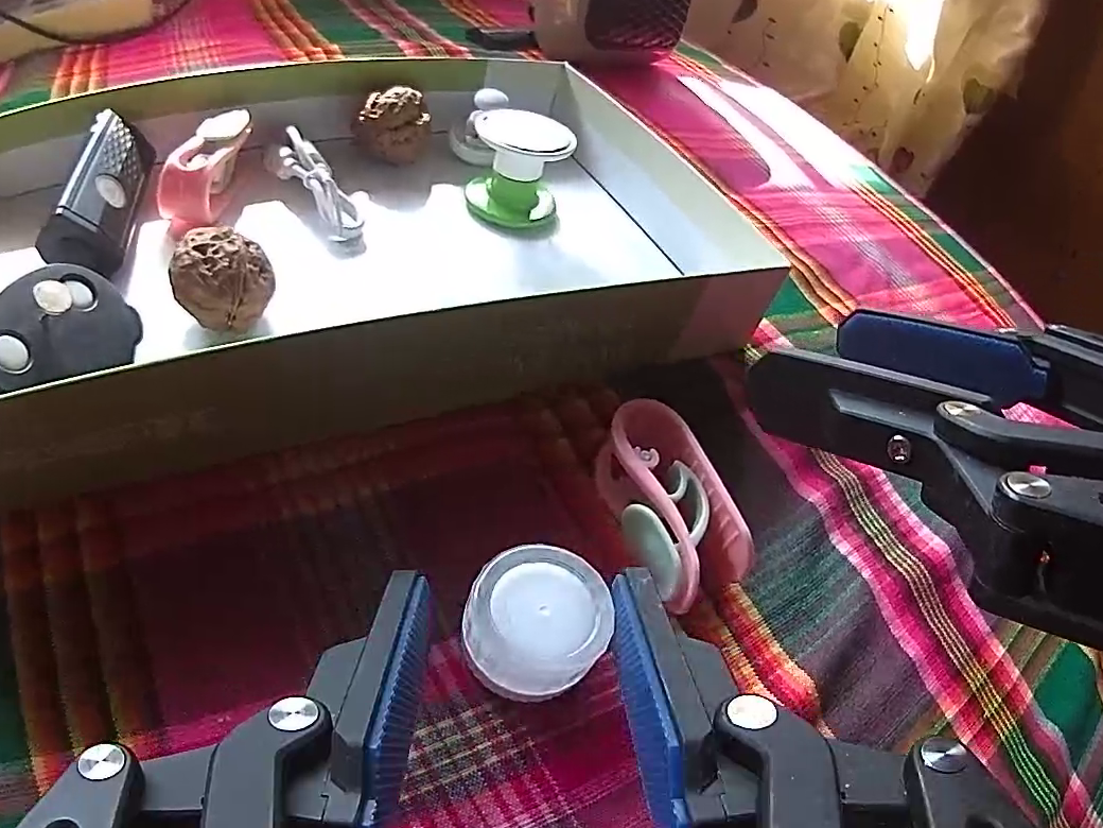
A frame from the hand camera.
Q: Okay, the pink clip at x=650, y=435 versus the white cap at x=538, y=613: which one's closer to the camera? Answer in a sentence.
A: In the depth comparison of the pink clip at x=650, y=435 and the white cap at x=538, y=613, the closer one is the white cap.
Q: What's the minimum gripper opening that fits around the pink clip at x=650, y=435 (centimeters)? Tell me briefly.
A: The pink clip at x=650, y=435 is roughly 2.5 centimeters across.
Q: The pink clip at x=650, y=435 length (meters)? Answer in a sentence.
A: The longest visible dimension of the pink clip at x=650, y=435 is 0.047 meters.
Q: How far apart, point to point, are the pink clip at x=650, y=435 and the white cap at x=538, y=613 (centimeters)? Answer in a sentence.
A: The distance separating the pink clip at x=650, y=435 and the white cap at x=538, y=613 is roughly 5.4 centimeters.
